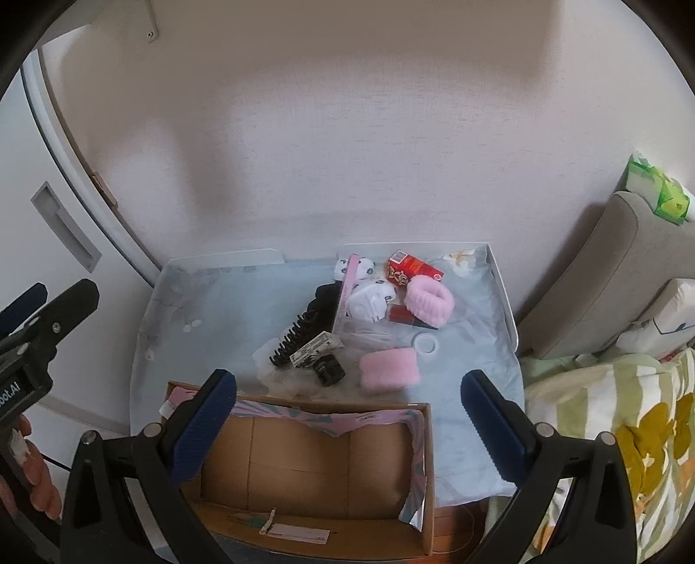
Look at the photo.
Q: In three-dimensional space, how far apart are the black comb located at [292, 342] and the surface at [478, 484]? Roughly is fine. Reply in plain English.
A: The 3D distance between the black comb located at [292, 342] and the surface at [478, 484] comes to 315 millimeters.
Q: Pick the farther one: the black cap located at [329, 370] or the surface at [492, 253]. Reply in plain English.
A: Ranking the black cap located at [329, 370] and the surface at [492, 253] by depth, the farther comes out as the surface at [492, 253].
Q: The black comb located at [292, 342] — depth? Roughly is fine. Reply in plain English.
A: From the lens, the black comb located at [292, 342] is about 355 millimeters away.
